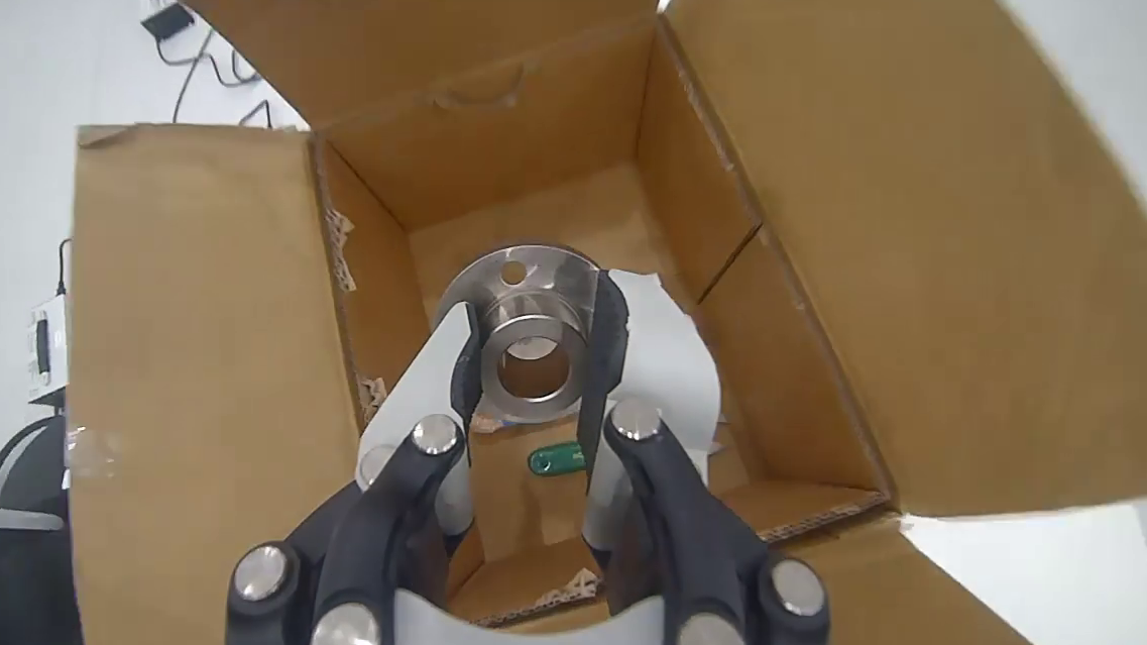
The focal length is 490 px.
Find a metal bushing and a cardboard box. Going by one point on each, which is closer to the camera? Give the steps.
Metal bushing: at (529, 294), depth ≈ 12.6 cm
Cardboard box: at (936, 301), depth ≈ 18.4 cm
Comparison: 12.6 < 18.4
Answer: metal bushing
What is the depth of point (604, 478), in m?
0.086
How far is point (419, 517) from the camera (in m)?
0.077
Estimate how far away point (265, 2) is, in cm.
21.0
